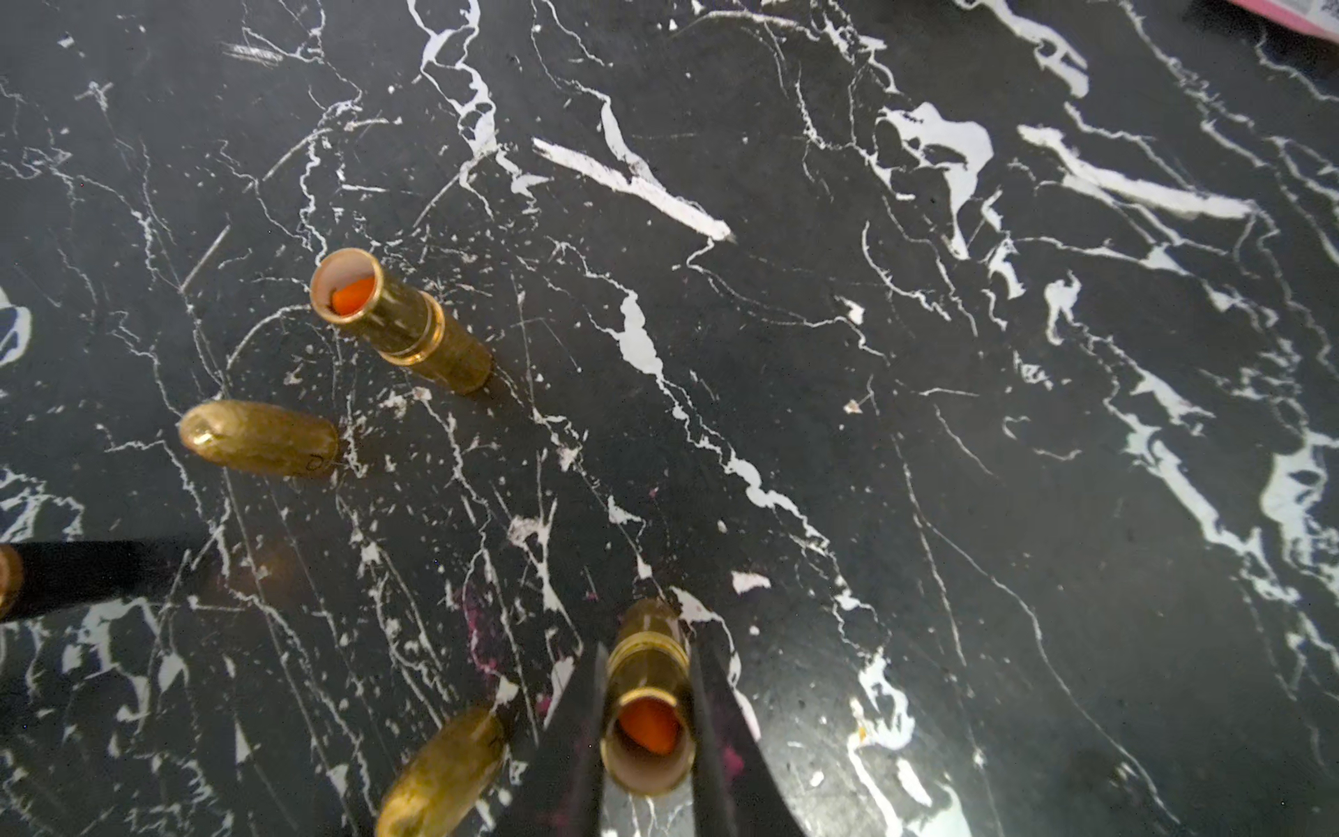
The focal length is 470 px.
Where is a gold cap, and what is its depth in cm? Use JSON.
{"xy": [444, 775], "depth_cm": 11.2}
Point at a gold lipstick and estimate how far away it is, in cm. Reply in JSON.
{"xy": [646, 730], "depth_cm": 8.1}
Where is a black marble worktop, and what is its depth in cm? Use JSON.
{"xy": [943, 434], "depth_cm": 14.2}
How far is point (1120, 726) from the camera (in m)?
0.125
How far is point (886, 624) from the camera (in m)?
0.133
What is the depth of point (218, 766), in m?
0.137
